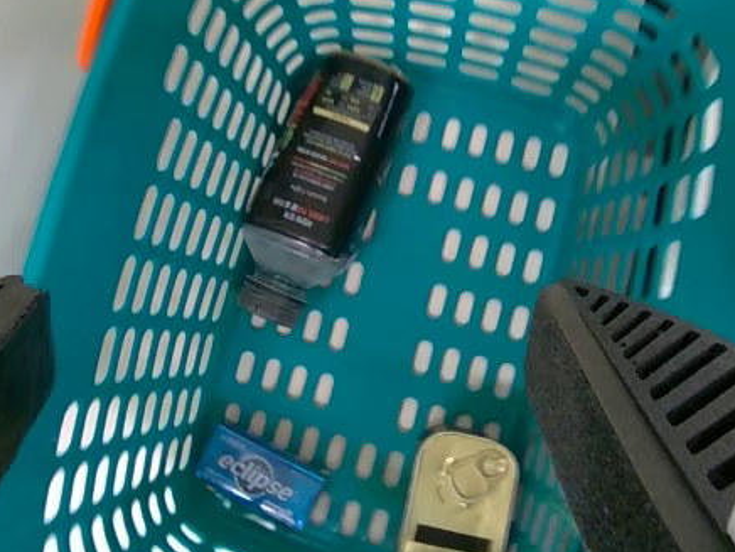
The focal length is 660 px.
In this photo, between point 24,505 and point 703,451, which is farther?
point 24,505

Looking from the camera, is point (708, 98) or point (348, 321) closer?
point (708, 98)

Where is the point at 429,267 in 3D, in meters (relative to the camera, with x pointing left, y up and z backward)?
(-0.040, 0.006, -0.434)

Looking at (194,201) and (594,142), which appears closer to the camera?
(194,201)

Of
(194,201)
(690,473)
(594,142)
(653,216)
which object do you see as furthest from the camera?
(594,142)

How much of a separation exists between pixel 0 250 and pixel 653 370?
0.413m

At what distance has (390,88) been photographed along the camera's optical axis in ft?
1.249

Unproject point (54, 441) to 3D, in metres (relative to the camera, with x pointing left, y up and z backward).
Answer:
(0.132, -0.070, -0.274)

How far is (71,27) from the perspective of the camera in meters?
0.404

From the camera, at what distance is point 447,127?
43.9cm

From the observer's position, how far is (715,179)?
0.264 m

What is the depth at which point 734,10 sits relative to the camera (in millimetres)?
263

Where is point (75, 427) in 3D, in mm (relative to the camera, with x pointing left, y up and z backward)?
(129, -67, -287)

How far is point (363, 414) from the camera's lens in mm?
429

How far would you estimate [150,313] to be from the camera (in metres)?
0.326

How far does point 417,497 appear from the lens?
14.91 inches

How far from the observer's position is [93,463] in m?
0.309

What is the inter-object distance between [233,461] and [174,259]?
144mm

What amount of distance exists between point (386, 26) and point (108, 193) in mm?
203

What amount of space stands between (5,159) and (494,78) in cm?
31.6

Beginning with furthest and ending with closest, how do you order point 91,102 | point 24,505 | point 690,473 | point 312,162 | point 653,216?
point 312,162 > point 653,216 > point 24,505 > point 91,102 > point 690,473

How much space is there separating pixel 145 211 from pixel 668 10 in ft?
0.829

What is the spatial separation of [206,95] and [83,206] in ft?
0.332
